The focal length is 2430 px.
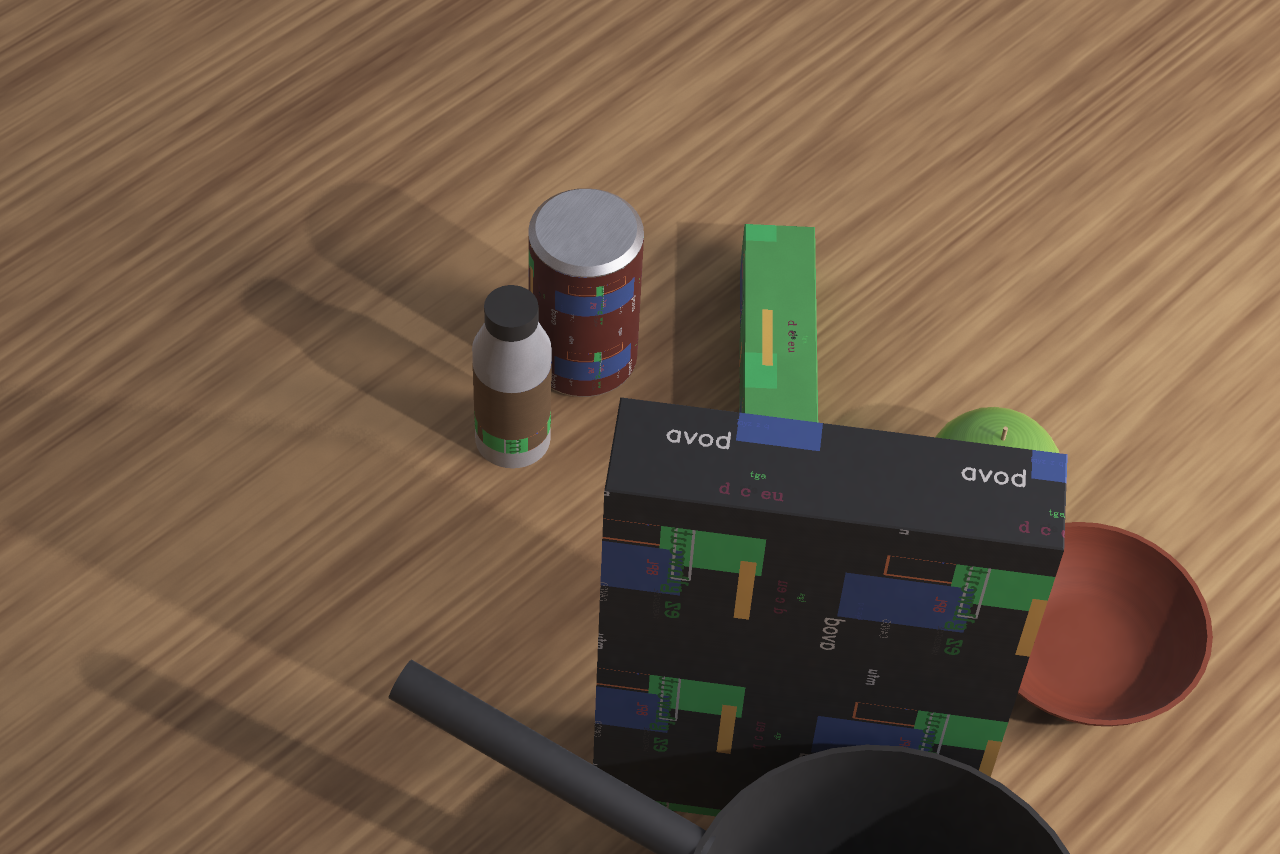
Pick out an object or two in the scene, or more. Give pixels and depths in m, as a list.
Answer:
- box (778, 322): 1.452 m
- bowl (1117, 631): 1.376 m

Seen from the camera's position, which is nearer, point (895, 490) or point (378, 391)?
point (895, 490)

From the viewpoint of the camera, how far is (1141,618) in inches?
54.28

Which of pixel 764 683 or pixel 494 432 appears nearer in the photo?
pixel 764 683

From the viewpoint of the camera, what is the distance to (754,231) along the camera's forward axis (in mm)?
1493

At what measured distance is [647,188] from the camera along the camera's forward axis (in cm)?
156.4

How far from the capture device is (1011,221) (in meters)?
1.558

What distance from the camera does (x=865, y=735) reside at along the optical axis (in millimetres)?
1211

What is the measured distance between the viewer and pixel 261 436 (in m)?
1.439

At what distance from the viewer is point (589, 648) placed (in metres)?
1.362

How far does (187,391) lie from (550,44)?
36.4 cm

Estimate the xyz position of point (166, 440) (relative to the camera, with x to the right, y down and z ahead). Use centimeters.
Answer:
(-28.0, 0.8, 143.5)

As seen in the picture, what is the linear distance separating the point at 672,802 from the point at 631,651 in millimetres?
153

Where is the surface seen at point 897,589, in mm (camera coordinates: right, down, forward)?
(117, 74, 1100)

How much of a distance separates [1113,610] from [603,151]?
45.4 cm

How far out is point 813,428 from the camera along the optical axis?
109.0cm

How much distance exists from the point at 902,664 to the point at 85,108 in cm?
72.8
